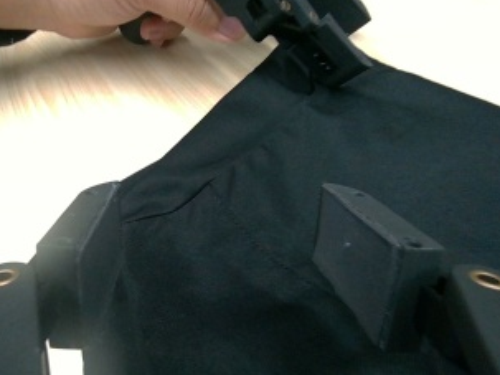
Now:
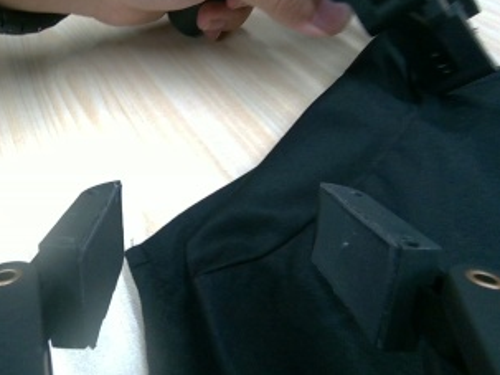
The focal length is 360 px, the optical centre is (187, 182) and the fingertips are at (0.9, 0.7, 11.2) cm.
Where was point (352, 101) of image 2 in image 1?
[254, 93]
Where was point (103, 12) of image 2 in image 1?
[61, 27]
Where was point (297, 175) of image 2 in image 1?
[206, 151]
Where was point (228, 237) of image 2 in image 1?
[148, 198]
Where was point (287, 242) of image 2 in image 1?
[190, 200]
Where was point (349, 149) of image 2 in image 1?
[249, 130]
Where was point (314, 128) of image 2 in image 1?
[222, 114]
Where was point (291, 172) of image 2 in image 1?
[202, 149]
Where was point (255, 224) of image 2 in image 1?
[168, 188]
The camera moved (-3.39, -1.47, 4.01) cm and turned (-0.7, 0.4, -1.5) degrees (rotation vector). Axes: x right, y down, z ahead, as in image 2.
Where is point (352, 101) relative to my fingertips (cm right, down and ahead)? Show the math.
Match in image 1: (254, 93)
Lens distortion: small
With the camera's turn undone = (254, 93) rotated by (0.7, -0.4, 1.5) degrees = (254, 90)
Disparity in x = 254 - 352 = -98 px
Pixels from centre = 254 - 187 = 67 px
Depth = (focal length * move right - pixels from centre * move ahead) / disparity = (360 * (-3.39) - 67 * 4.01) / (-98) = (-1220.4 - 268.67) / (-98) = -1489.07 / (-98) = 15.2 cm
Right of the camera = (x - centre x) * depth / focal length = (352 - 187) * 15.2 / 360 = 7.0 cm
Down from the camera = (y - centre y) * depth / focal length = (101 - 182) * 15.2 / 360 = -3.4 cm
From the fingertips = (right, down, depth) - fingertips = (7.0, -3.4, 15.2) - (0.9, 0.7, 11.2) = (6.1, -4.1, 4.0) cm
Would the fingertips close on that exact spot? no
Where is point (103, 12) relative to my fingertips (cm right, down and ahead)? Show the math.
Match in image 1: (61, 27)
Lens distortion: small
With the camera's turn undone = (61, 27) rotated by (0.7, -0.4, 1.5) degrees = (62, 18)
Disparity in x = 62 - 103 = -41 px
Pixels from centre = 62 - 187 = -125 px
Depth = (focal length * move right - pixels from centre * move ahead) / disparity = (360 * (-3.39) - (-125) * 4.01) / (-41) = (-1220.4 - (-501.25)) / (-41) = -719.15 / (-41) = 17.5 cm
Right of the camera = (x - centre x) * depth / focal length = (103 - 187) * 17.5 / 360 = -4.1 cm
Down from the camera = (y - centre y) * depth / focal length = (12 - 182) * 17.5 / 360 = -8.3 cm
From the fingertips = (right, down, depth) - fingertips = (-4.1, -8.3, 17.5) - (0.9, 0.7, 11.2) = (-5.0, -9.0, 6.3) cm
Would the fingertips close on that exact spot? no
